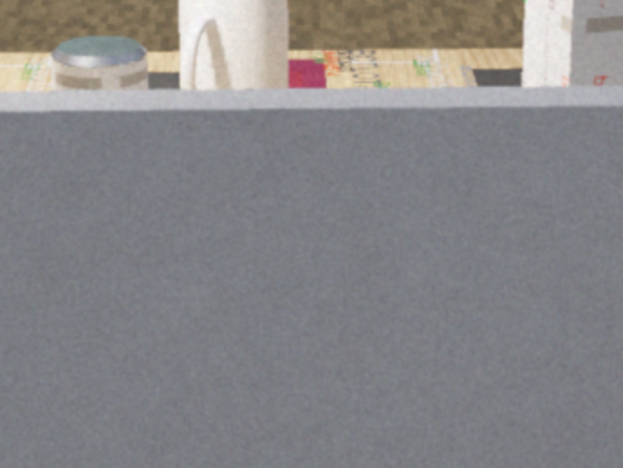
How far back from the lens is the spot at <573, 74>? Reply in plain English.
Close to 1010 millimeters.
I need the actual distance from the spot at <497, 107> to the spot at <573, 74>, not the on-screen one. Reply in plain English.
Estimated: 404 millimeters.
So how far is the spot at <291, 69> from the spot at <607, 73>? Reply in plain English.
The distance is about 640 millimeters.
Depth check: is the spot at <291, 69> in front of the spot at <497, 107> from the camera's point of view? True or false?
False
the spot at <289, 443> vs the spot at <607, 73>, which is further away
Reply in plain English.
The spot at <607, 73>, by depth.
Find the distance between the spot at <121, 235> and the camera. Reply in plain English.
625 millimeters or so.
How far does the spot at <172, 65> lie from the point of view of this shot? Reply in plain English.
I'd say 1646 millimeters.
